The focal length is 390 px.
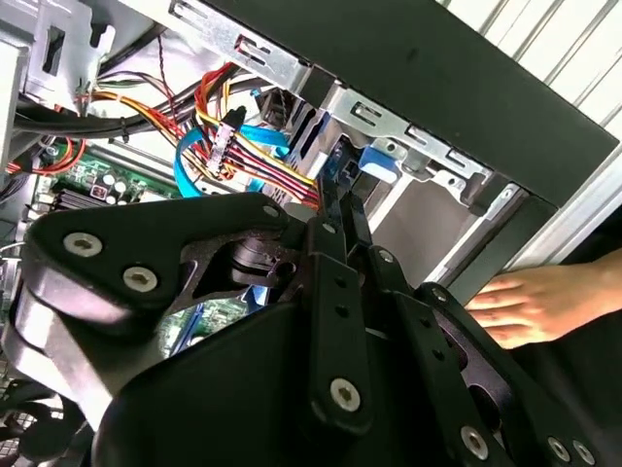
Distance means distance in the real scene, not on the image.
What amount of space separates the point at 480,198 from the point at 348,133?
66 mm

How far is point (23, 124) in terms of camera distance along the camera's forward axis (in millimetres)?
187

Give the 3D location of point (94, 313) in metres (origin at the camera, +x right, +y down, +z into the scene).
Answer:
(-0.037, 0.014, 0.066)

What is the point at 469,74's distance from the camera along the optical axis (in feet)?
0.447

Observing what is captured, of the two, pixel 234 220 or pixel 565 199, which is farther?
pixel 565 199

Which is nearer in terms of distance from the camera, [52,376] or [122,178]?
[52,376]

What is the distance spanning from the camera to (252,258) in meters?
0.108

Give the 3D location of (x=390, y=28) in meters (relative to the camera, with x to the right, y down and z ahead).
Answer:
(0.026, -0.066, 0.125)

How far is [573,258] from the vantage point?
45.0cm

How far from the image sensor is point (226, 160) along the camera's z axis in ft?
0.503

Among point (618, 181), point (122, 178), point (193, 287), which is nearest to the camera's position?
point (193, 287)

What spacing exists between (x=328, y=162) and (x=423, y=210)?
0.106 metres

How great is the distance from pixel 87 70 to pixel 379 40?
0.590ft

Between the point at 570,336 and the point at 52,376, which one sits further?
the point at 570,336

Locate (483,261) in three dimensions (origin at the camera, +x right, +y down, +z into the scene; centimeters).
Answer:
(8.5, 1.4, 18.6)

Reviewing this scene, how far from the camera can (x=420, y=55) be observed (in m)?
0.130

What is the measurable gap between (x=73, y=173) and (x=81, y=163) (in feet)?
0.037

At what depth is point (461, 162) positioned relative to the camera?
0.528 feet

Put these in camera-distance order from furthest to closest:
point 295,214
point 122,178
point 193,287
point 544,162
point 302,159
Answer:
point 122,178, point 302,159, point 544,162, point 295,214, point 193,287

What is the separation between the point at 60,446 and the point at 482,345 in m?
0.373

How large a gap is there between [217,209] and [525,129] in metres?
0.126

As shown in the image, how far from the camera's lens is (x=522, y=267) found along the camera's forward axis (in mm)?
438

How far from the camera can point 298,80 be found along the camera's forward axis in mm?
135
